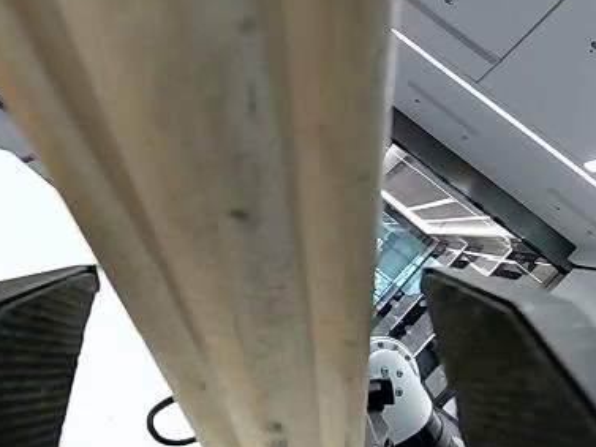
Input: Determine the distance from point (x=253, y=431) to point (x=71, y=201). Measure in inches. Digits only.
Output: 2.8
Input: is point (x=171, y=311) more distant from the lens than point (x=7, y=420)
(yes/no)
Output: Yes
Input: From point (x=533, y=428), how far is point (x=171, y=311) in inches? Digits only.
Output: 2.2
